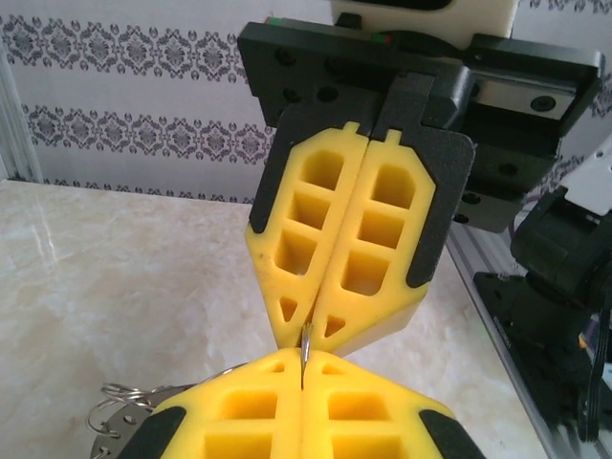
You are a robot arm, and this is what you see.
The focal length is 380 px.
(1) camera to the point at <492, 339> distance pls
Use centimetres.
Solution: 38.6cm
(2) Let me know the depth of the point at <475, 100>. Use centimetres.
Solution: 11.2cm
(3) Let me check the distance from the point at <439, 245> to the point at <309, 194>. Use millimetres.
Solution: 36mm
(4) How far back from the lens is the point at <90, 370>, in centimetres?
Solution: 31.9cm
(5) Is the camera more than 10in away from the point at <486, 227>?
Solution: no
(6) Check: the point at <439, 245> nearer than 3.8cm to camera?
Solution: no
